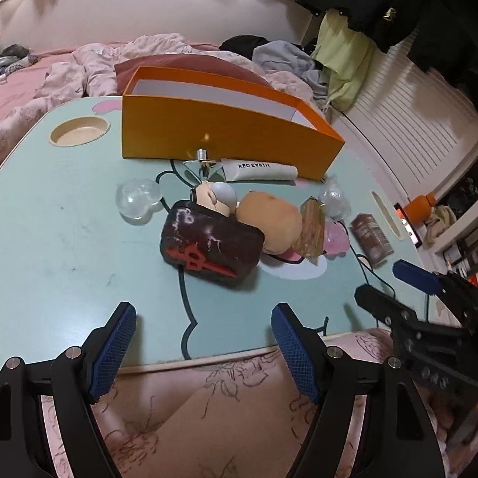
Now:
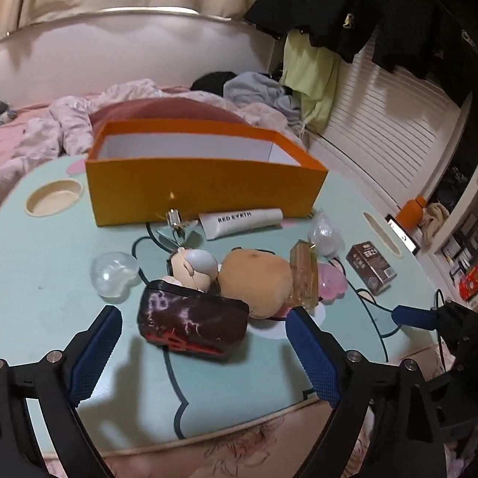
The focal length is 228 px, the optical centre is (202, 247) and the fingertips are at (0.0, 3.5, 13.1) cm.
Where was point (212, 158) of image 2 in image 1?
[240, 109]
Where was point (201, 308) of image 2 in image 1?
[223, 228]
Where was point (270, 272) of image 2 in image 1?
[284, 213]
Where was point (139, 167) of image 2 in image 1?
[173, 106]
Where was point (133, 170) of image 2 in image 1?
[166, 108]
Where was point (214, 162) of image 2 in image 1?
[242, 113]
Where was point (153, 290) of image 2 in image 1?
[180, 207]
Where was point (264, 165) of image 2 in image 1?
[286, 122]
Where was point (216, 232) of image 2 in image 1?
[236, 176]
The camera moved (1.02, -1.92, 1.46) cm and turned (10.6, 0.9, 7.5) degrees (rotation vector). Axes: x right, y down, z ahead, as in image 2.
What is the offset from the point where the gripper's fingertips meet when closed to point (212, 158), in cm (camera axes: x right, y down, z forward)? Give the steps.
In image 1: (240, 109)
Lens distortion: too large to triangulate
Depth ≈ 17.6 cm
Right of the camera ≈ 0.8 cm
Down from the camera ≈ -7.2 cm
Offset = (right, down, depth) - fingertips = (0.8, -7.2, 17.6) - (0.0, 3.5, 13.1) = (0.8, -10.7, 4.5) cm
Between the fingers? no
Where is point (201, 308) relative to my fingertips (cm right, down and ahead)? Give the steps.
In image 1: (223, 228)
Lens distortion: small
Corrected for the turn = (223, 228) rotated by (-10.6, -0.9, -7.5) degrees = (220, 268)
Shift in y = 268 - 308 = -40 px
Pixels from centre = 268 - 247 = 21 px
Depth = (focal length · move down - pixels from centre · move ahead) / shift = (228 · (-1.92) - 21 · 1.46) / (-40) = (-437.76 - 30.66) / (-40) = -468.42 / (-40) = 11.7 cm
Right of the camera = (x - centre x) · depth / focal length = (201 - 202) · 11.7 / 228 = -0.1 cm
Down from the camera = (y - centre y) · depth / focal length = (308 - 247) · 11.7 / 228 = 3.1 cm
Offset = (right, down, depth) - fingertips = (-0.1, 3.1, 11.7) - (0.0, 3.5, 13.1) = (-0.1, -0.4, -1.4) cm
Between the fingers? yes
